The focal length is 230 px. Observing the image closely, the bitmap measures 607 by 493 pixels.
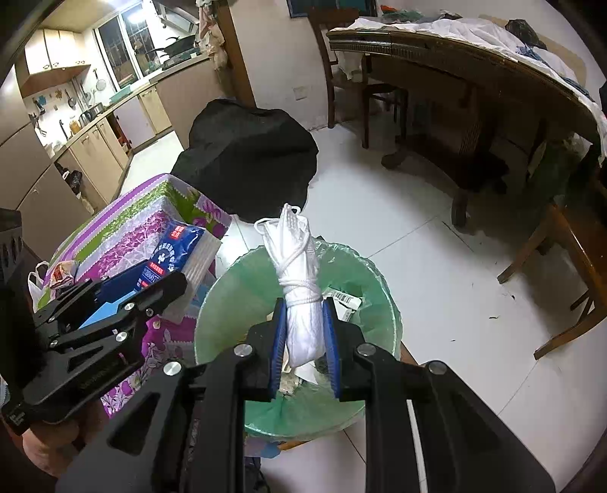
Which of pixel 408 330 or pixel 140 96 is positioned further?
pixel 140 96

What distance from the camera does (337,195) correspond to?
3.548 feet

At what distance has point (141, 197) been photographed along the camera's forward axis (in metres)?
0.432

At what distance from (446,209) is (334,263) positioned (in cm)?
90.0

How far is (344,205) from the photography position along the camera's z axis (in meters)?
1.036

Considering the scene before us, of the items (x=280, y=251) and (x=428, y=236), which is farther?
(x=428, y=236)

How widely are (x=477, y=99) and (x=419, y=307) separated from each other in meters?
0.675

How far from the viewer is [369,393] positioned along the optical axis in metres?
0.062

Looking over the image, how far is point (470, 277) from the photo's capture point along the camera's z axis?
71.9 cm

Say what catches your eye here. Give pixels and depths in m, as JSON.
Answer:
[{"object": "bin", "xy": [228, 288], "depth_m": 0.306}, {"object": "rolled white mask", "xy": [300, 281], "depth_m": 0.114}]

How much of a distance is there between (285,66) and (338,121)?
59.7 cm

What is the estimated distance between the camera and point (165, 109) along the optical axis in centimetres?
116.1

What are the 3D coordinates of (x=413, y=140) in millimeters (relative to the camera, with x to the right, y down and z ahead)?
(526, -545, 965)

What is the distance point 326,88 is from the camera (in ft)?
4.328

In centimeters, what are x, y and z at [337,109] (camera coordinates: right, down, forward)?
(23.1, -104.0, 146.8)

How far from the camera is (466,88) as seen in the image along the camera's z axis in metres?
0.387

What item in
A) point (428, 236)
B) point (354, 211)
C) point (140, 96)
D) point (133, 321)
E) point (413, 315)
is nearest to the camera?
point (133, 321)
